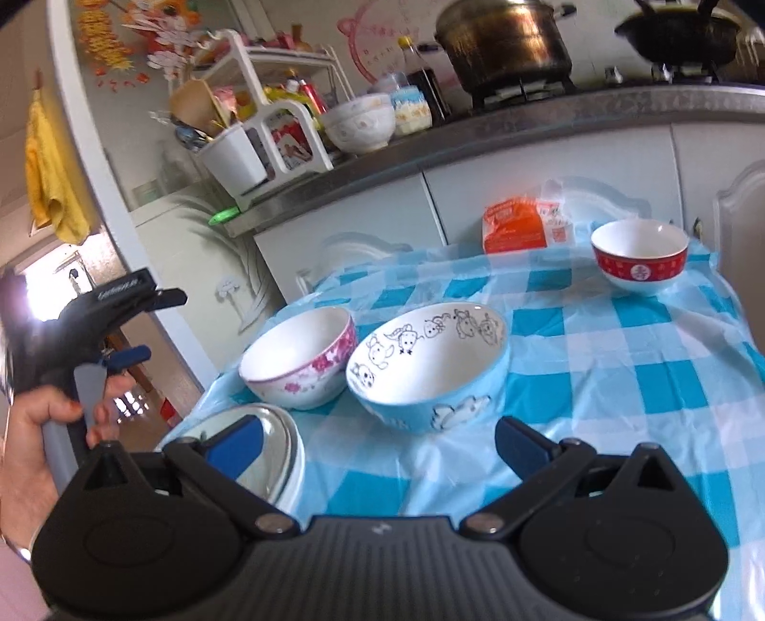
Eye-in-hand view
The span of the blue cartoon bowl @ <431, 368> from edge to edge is one hundred twelve millimetres.
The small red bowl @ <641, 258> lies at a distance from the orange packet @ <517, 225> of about one hundred ninety-one millimetres.
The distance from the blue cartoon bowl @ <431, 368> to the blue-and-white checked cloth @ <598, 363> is one hundred forty-one millimetres.
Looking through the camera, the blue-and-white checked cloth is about two hundred forty-seven millimetres away.
